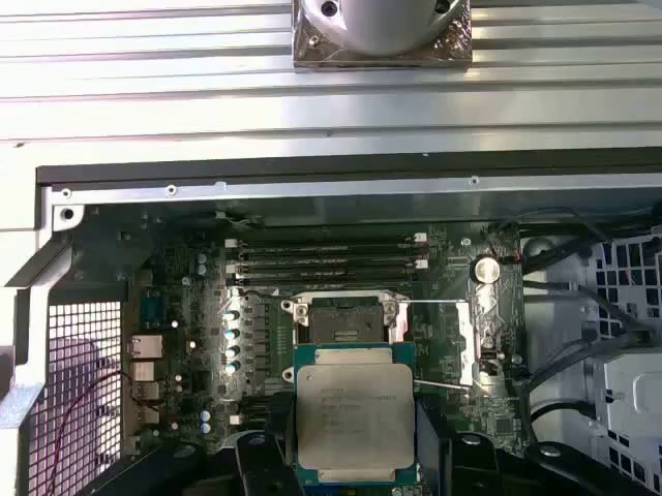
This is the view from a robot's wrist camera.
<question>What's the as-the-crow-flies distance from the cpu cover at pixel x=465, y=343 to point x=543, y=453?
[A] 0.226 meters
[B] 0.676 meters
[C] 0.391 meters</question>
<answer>[A] 0.226 meters</answer>
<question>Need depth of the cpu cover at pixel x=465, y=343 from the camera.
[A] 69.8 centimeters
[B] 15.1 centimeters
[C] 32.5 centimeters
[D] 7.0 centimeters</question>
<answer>[C] 32.5 centimeters</answer>
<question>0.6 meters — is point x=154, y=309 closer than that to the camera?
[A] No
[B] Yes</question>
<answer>[B] Yes</answer>
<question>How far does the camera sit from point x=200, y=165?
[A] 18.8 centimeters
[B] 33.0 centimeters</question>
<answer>[A] 18.8 centimeters</answer>
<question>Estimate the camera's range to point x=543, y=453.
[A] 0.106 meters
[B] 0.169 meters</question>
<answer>[A] 0.106 meters</answer>
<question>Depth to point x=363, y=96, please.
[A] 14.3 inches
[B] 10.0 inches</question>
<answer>[A] 14.3 inches</answer>
